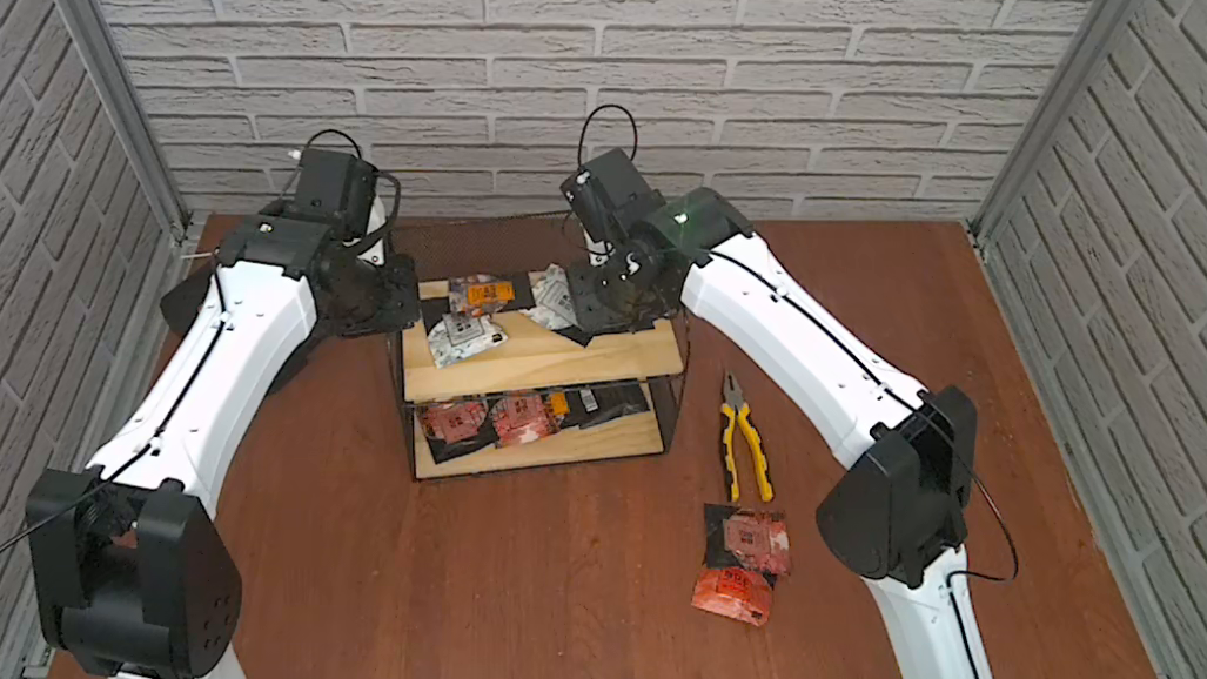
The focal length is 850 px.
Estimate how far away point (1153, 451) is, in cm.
93.4
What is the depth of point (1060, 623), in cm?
87.6
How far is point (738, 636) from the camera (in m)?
0.865
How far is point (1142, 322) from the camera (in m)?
0.947
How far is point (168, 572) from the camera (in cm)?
45.0
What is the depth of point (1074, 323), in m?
1.075
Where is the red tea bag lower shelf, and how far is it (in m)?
(446, 421), 0.994 m
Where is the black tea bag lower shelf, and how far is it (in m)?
(588, 404), 1.010 m
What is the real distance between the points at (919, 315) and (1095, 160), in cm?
27.4
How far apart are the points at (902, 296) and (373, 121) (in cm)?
74.9
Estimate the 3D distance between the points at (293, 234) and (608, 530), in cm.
51.2
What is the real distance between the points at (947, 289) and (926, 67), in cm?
30.1
